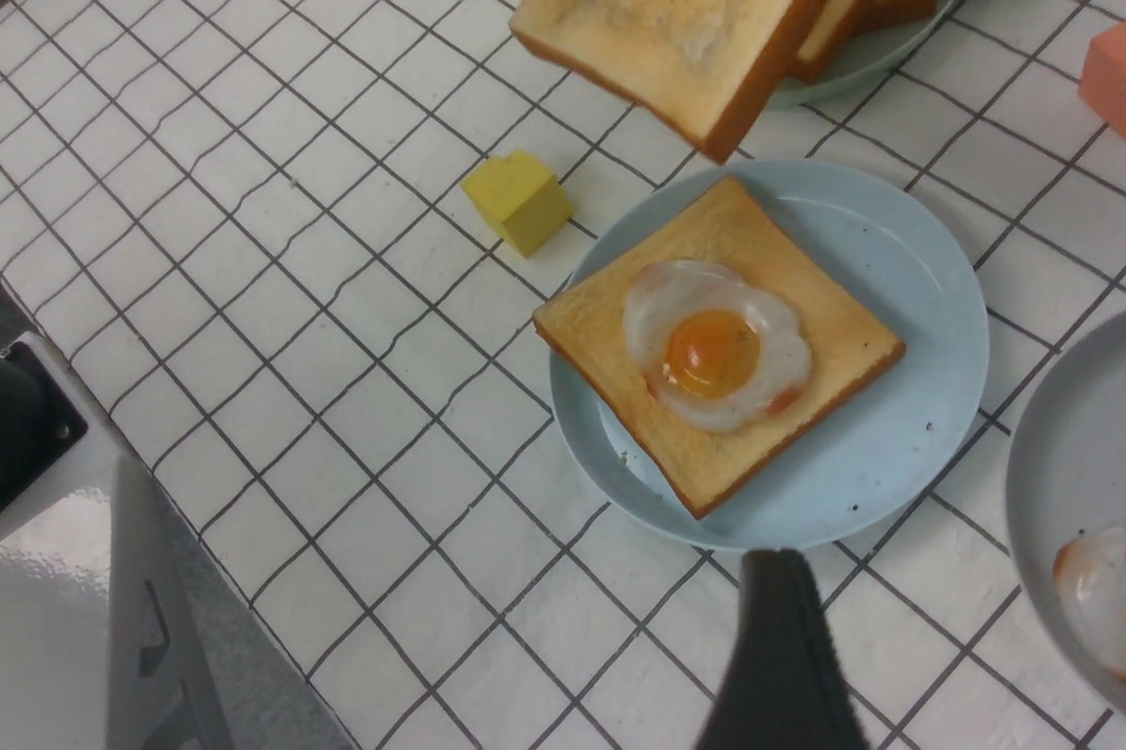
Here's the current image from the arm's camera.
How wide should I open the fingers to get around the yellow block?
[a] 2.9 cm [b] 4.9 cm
[b]
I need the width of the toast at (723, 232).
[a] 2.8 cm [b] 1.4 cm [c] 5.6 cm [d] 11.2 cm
[d]
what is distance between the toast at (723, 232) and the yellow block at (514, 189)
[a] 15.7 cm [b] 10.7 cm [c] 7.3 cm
[b]
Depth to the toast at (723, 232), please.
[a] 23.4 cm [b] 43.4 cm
[b]
